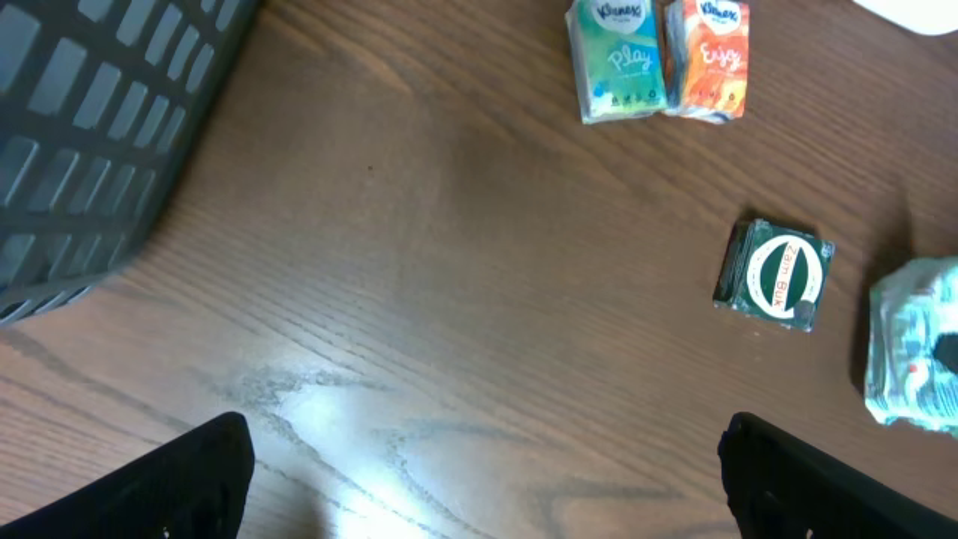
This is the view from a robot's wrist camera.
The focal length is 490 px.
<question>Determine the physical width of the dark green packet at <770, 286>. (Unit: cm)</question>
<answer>roughly 6.7 centimeters</answer>
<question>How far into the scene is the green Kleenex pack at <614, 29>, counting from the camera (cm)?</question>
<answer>roughly 29.9 centimeters</answer>
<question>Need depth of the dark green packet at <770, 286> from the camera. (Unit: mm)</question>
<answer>roughly 324 millimeters</answer>
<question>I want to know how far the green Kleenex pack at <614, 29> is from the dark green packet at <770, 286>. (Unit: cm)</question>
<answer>roughly 19.6 centimeters</answer>
